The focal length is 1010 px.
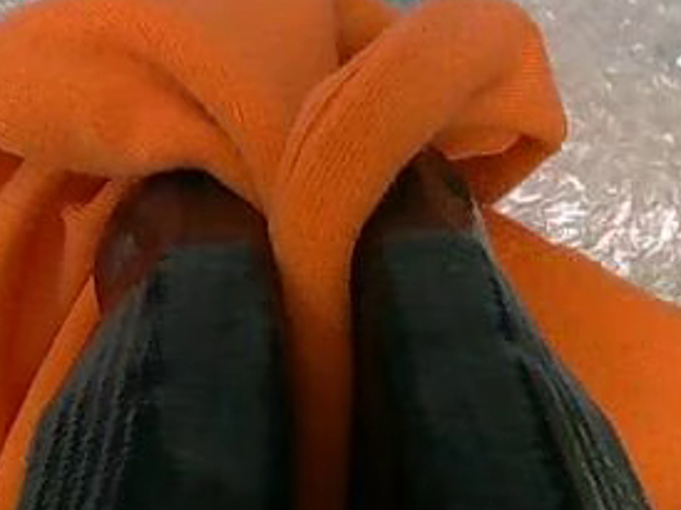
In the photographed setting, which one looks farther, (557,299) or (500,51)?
(557,299)

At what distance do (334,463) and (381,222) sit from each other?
0.02 m

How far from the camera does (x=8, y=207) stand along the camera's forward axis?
3.92 inches

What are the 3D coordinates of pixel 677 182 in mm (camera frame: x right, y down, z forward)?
(76, -17, 243)

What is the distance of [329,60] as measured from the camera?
85mm

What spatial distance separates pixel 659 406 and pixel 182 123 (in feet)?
0.20

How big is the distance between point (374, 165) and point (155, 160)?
21 millimetres

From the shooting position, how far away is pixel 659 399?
0.377ft

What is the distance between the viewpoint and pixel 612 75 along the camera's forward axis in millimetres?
246

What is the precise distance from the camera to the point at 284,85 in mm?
79

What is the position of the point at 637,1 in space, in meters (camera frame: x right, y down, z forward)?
(0.073, -0.063, 0.256)

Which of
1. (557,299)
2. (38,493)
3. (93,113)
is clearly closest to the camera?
(38,493)

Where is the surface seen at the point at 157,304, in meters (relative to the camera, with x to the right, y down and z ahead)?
(-0.011, 0.003, 0.064)

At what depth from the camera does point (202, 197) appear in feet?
0.26

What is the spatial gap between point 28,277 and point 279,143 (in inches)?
1.54

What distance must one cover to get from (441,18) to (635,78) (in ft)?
0.56

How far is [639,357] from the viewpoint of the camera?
0.382ft

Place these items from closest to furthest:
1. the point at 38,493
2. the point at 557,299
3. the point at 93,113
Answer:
1. the point at 38,493
2. the point at 93,113
3. the point at 557,299

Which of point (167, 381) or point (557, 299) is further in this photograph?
point (557, 299)

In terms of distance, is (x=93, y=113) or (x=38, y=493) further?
(x=93, y=113)

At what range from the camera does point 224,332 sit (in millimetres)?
63

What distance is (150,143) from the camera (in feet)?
0.28
